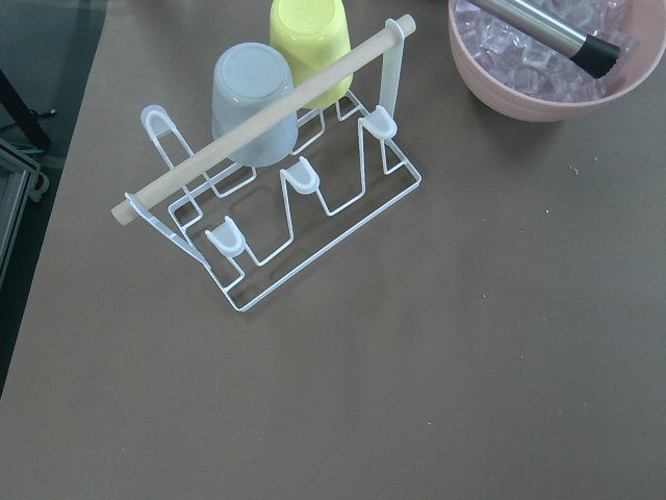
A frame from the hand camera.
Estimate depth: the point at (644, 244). 18.9 inches
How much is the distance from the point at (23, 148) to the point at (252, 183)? 48.1 inches
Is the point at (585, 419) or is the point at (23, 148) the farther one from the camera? The point at (23, 148)
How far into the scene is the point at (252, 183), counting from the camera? 19.7 inches
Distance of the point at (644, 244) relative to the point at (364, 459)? 13.6 inches
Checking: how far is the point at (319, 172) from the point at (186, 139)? 5.8 inches
